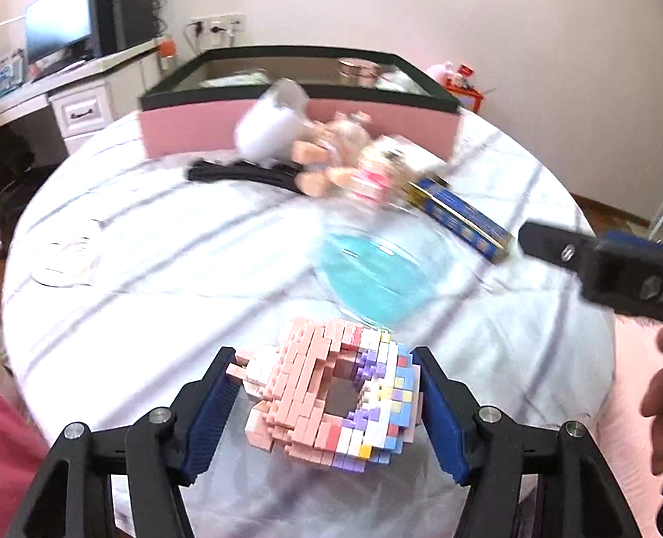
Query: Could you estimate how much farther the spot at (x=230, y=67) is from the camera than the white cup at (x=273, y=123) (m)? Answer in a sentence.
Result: The spot at (x=230, y=67) is 0.182m farther back.
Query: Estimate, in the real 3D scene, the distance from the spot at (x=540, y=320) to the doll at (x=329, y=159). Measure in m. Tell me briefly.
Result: About 0.166m.
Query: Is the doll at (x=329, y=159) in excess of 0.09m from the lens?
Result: Yes
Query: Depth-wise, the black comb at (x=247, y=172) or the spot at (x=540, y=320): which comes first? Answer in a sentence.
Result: The spot at (x=540, y=320) is nearer the lens.
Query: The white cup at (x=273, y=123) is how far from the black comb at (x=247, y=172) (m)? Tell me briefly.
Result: Close to 0.041m.
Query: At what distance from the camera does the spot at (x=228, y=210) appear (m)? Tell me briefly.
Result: 0.191m, roughly.
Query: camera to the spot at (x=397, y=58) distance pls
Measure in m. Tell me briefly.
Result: Approximately 0.376m.
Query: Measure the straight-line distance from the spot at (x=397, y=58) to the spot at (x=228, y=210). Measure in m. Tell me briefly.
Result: 0.364m
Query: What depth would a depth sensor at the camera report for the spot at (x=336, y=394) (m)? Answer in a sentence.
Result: The spot at (x=336, y=394) sits about 0.119m away.
